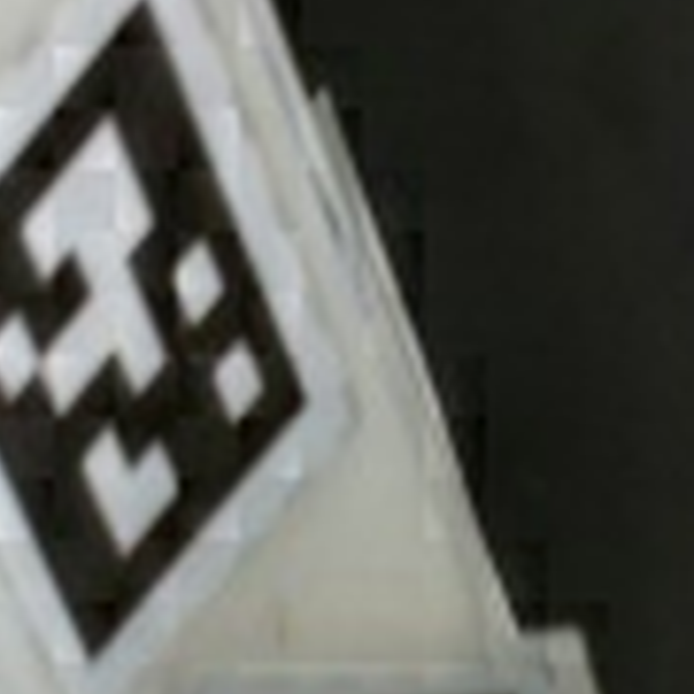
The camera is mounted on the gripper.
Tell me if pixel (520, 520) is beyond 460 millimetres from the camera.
no

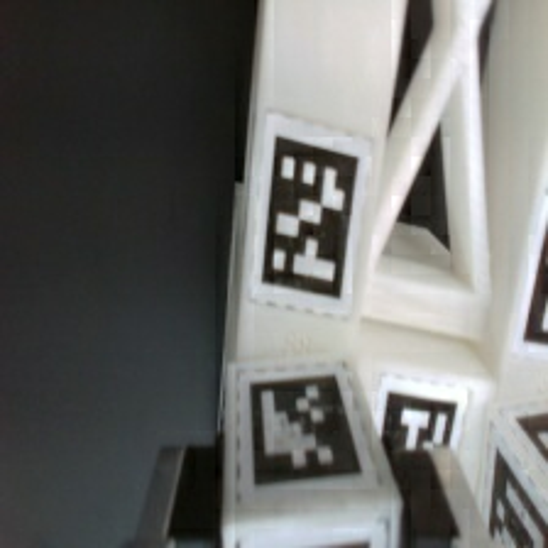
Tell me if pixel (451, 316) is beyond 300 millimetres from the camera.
no

